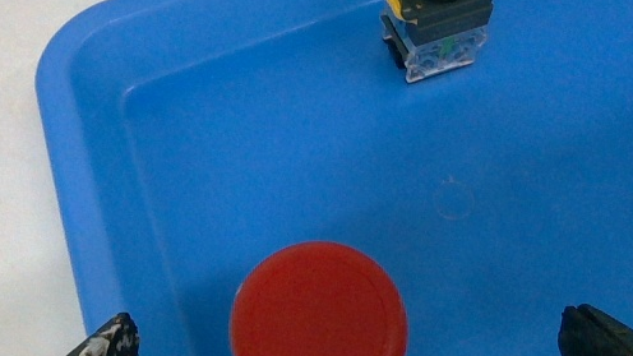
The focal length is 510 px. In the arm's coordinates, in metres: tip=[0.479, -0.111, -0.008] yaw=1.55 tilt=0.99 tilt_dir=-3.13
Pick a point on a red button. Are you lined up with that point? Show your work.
Red button: at (319, 331)
Going straight down, the gripper lands at: (353, 335)
Offset right in the image ≈ -0.008 m
Offset up in the image ≈ 0.001 m
Image right, in the arm's axes = (cos(yaw), sin(yaw)) = (cos(1.55), sin(1.55)) = (0.021, 1.000)
Image up, in the arm's axes = (-sin(yaw), cos(yaw)) = (-1.000, 0.021)
Move = offset right * image right + offset up * image up = -0.008 * (0.021, 1.000) + 0.001 * (-1.000, 0.021) = (-0.001, -0.008) m
Target = tip + move = (0.479, -0.111) + (-0.001, -0.008) = (0.478, -0.119) m
Length of the move = sqrt((-0.001)^2 + (-0.008)^2) = 0.008 m
Lined up (within 0.02 m)? 0.008 < 0.02, so yes
